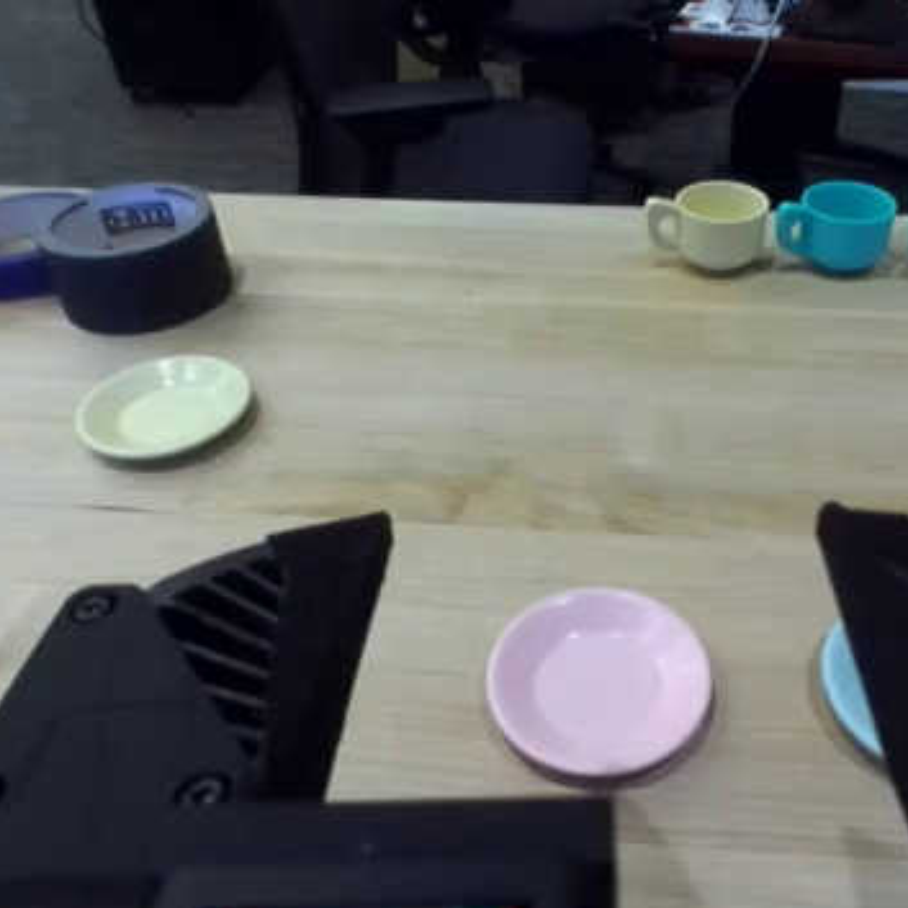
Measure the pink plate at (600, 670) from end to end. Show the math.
Physical size ≈ 7.8 cm
Edges: (487, 682), (711, 682)
Apparent size = 711 − 487 = 224 px
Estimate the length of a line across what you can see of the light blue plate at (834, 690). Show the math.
Physical size ≈ 4.3 cm
Edges: (828, 635), (861, 748)
Apparent size = √((861 − 828)² + (748 − 635)²) = 118 px
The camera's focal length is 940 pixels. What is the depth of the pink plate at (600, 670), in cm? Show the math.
Distance = focal length × physical size / apparent size = 940 × 7.8 / 224 = 32.7 cm
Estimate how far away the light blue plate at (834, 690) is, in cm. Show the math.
Distance = focal length × physical size / apparent size = 940 × 4.3 / 118 = 34.3 cm
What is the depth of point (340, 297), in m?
0.552
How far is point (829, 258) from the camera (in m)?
0.557
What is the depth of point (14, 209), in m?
0.595
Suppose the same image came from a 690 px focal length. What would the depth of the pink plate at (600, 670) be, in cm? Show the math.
Distance = focal length × physical size / apparent size = 690 × 7.8 / 224 = 24.0 cm
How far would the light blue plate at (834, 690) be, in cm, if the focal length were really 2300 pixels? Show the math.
Distance = focal length × physical size / apparent size = 2300 × 4.3 / 118 = 83.8 cm
